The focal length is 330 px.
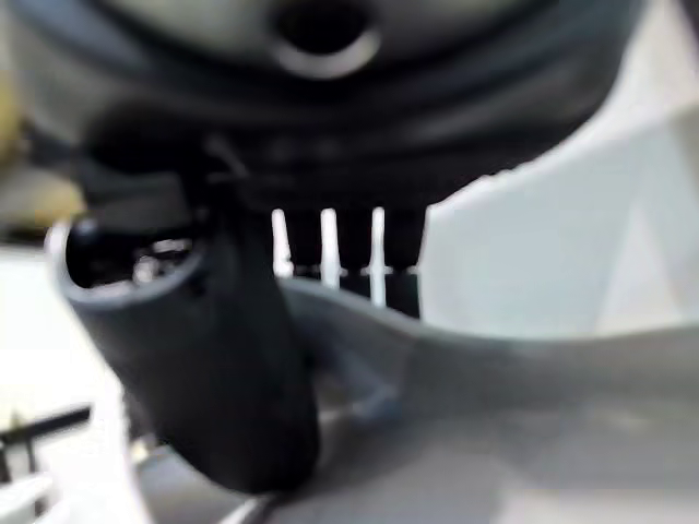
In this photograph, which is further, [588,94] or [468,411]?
[468,411]

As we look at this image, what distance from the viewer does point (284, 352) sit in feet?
0.224

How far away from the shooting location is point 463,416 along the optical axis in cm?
8.8

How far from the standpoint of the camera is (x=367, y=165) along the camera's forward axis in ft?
0.178

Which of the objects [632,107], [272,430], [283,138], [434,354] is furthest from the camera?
[632,107]

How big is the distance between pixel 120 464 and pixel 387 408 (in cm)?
8.5

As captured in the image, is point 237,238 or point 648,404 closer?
point 237,238

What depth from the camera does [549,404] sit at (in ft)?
0.275

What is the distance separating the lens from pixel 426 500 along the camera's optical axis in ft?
0.236

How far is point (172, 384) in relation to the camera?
5.8 centimetres

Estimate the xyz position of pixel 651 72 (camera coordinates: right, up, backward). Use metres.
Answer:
(0.154, 0.101, -0.163)

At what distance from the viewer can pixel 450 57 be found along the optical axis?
0.043 m

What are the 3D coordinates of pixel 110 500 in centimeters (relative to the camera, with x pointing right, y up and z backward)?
(-6.3, -6.1, -8.7)

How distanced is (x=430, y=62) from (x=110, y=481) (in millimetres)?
129

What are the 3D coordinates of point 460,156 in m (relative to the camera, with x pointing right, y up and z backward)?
(0.018, 0.019, -0.054)

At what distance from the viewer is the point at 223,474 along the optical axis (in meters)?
0.074

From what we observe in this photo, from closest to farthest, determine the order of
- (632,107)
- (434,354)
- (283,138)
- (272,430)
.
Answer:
(283,138)
(272,430)
(434,354)
(632,107)

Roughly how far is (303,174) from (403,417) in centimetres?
7.3

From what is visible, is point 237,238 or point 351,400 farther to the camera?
point 351,400

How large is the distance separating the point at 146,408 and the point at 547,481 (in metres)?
0.084

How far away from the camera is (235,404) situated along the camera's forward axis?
0.210 feet

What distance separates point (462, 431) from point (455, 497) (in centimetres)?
1.7

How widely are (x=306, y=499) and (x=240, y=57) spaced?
8.9 centimetres
